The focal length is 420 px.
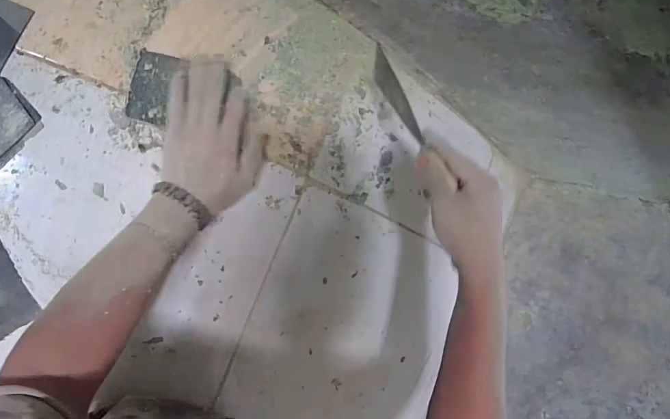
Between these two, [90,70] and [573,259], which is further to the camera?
[573,259]

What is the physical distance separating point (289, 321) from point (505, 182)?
45.3 cm

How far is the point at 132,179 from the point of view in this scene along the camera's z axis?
397 millimetres

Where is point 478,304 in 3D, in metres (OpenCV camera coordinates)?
(0.121, 0.075, 0.329)

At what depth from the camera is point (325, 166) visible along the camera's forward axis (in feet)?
1.677

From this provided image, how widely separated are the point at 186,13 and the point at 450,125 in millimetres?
399

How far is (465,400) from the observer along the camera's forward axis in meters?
0.329

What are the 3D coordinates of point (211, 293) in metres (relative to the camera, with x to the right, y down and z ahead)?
(-0.140, 0.094, 0.457)

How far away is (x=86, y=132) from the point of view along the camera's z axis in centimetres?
36.6

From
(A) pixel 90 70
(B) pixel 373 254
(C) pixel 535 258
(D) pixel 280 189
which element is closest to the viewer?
(A) pixel 90 70

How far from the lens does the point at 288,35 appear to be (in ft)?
1.508

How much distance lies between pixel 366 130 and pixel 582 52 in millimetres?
287

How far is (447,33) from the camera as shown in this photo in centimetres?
42.9

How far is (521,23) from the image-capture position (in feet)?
1.151

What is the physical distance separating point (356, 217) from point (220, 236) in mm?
182

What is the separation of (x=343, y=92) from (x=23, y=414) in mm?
469

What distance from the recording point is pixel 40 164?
0.345 meters

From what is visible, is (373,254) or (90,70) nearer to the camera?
(90,70)

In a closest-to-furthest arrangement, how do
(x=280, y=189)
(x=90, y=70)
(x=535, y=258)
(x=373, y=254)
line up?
1. (x=90, y=70)
2. (x=280, y=189)
3. (x=373, y=254)
4. (x=535, y=258)

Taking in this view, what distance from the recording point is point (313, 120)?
0.493 m

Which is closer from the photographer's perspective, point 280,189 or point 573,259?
point 280,189

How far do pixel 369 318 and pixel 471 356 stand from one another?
0.262 m

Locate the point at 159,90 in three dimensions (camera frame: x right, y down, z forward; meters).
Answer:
(-0.175, -0.126, 0.391)
